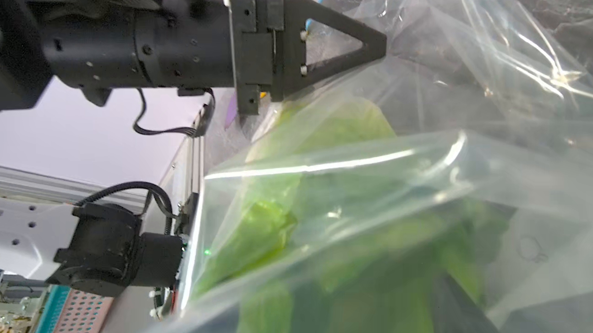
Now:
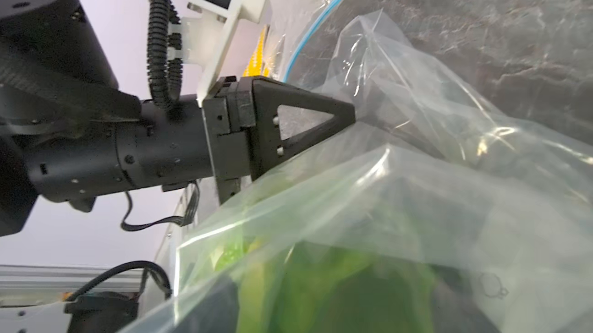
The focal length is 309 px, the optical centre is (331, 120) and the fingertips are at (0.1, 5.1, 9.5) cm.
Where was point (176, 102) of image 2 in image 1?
out of view
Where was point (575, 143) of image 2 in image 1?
out of view
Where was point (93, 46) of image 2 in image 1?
out of view
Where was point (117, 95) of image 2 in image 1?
out of view
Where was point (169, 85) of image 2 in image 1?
out of view
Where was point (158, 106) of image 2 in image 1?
out of view
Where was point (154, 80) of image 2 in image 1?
out of view
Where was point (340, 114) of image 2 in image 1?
[371, 43]
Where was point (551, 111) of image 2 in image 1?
out of view
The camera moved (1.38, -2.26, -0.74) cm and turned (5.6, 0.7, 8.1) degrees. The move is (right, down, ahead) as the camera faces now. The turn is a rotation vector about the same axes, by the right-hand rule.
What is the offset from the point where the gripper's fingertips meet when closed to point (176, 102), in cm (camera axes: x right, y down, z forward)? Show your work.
Match in image 1: out of view, so can't triangulate
Estimated depth ~ 18.7 cm
Right of the camera = (x - centre x) * depth / focal length = (176 - 331) * 18.7 / 309 = -9.4 cm
Down from the camera = (y - centre y) * depth / focal length = (102 - 120) * 18.7 / 309 = -1.1 cm
From the fingertips = (right, down, depth) - fingertips = (-9.4, -1.1, 18.7) - (0.1, 5.1, 9.5) = (-9.5, -6.2, 9.2) cm
Between the fingers? no
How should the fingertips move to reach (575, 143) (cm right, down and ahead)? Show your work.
Match in image 1: out of view, so can't triangulate
Estimated depth ~ 13.4 cm
Right of the camera = (x - centre x) * depth / focal length = (575 - 331) * 13.4 / 309 = 10.6 cm
Down from the camera = (y - centre y) * depth / focal length = (143 - 120) * 13.4 / 309 = 1.0 cm
From the fingertips = (right, down, depth) - fingertips = (10.6, 1.0, 13.4) - (0.1, 5.1, 9.5) = (10.5, -4.1, 3.9) cm
Between the fingers? no
